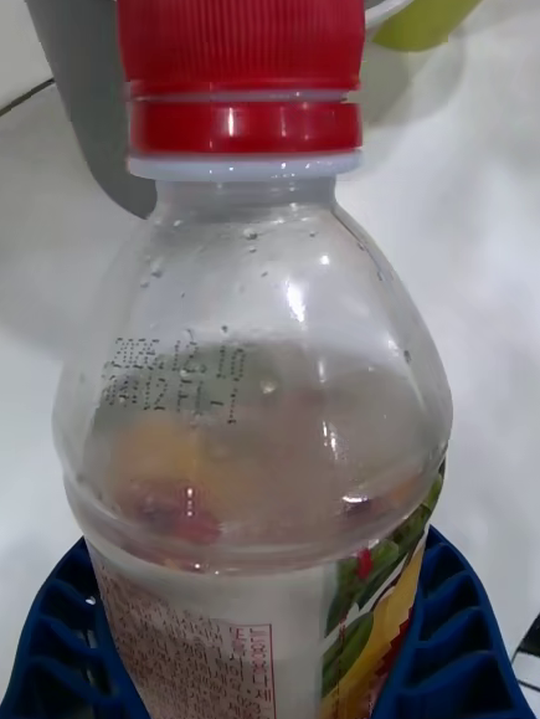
Q: Identify the one closer to the camera: point (93,198) or point (469,8). Answer in a sentence.
A: In this photo, of point (93,198) and point (469,8), the one closer to the camera is point (93,198).
Q: Find the distance between point (499,443) and the camera. Answer in a sentence.
A: The camera's distance to point (499,443) comes out to 436 mm.
Q: At what distance from the camera does point (415,168) appear? Answer in a sentence.
A: The range from the camera to point (415,168) is 460 mm.
Q: From this vantage point, how far off is point (484,553)? Answer in a sentence.
A: The camera sees point (484,553) at a depth of 414 mm.
